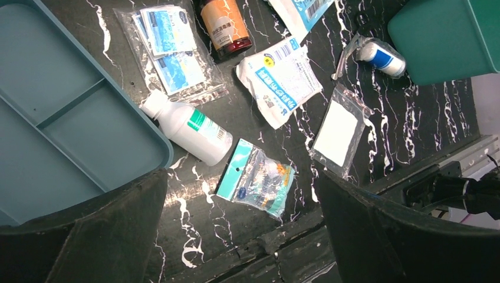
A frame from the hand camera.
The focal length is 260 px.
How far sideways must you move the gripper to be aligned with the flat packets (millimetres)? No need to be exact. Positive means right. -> +50
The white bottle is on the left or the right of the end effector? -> left
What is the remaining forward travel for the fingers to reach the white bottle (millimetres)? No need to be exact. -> 97
